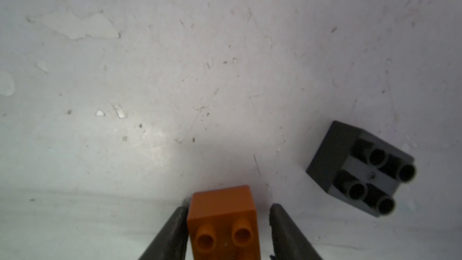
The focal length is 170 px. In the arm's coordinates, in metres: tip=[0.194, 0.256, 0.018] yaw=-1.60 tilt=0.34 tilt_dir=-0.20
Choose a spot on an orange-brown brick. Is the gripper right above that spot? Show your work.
Orange-brown brick: at (224, 232)
Where the gripper would land: (228, 215)
Gap right in the picture: about -0.003 m
Gap up in the picture: about 0.004 m
Picture right, in the arm's axes = (cos(yaw), sin(yaw)) = (cos(-1.60), sin(-1.60)) = (-0.029, -1.000)
Picture up, in the arm's axes = (-sin(yaw), cos(yaw)) = (1.000, -0.029)
Move = gap right * picture right + gap up * picture up = -0.003 * (-0.029, -1.000) + 0.004 * (1.000, -0.029) = (0.004, 0.003) m
Goal = tip + move = (0.194, 0.256) + (0.004, 0.003) = (0.198, 0.259) m
Distance to move = sqrt(0.004^2 + 0.003^2) = 0.005 m
Lined up (within 0.02 m)? 0.005 < 0.02, so yes
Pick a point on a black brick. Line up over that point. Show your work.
Black brick: at (358, 168)
Where the gripper would land: (228, 215)
Gap right in the picture: about 0.057 m
Gap up in the picture: about 0.031 m
Picture right, in the arm's axes = (cos(yaw), sin(yaw)) = (cos(-1.60), sin(-1.60)) = (-0.029, -1.000)
Picture up, in the arm's axes = (-sin(yaw), cos(yaw)) = (1.000, -0.029)
Move = gap right * picture right + gap up * picture up = 0.057 * (-0.029, -1.000) + 0.031 * (1.000, -0.029) = (0.029, -0.058) m
Goal = tip + move = (0.194, 0.256) + (0.029, -0.058) = (0.223, 0.198) m
Distance to move = sqrt(0.029^2 + (-0.058)^2) = 0.065 m
Already lined up (within 0.02 m)? 0.065 >= 0.02, so no
